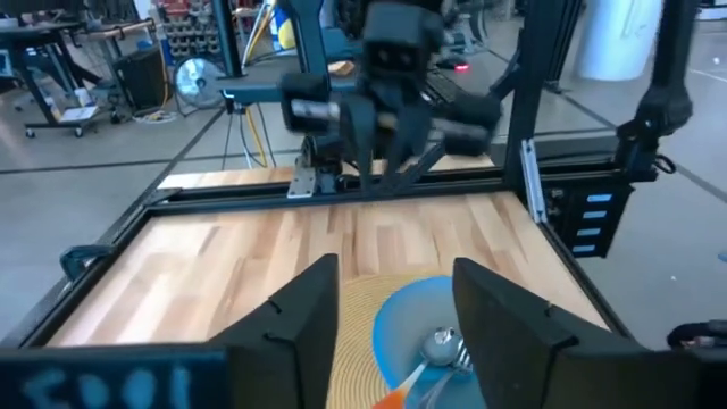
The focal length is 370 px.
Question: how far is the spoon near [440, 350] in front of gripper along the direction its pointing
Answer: about 9.4 in

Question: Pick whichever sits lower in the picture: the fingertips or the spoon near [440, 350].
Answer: the spoon near [440, 350]

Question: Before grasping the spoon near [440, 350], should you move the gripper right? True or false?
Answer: true

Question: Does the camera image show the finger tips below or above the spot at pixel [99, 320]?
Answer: above

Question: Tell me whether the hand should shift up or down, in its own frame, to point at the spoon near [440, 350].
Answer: down

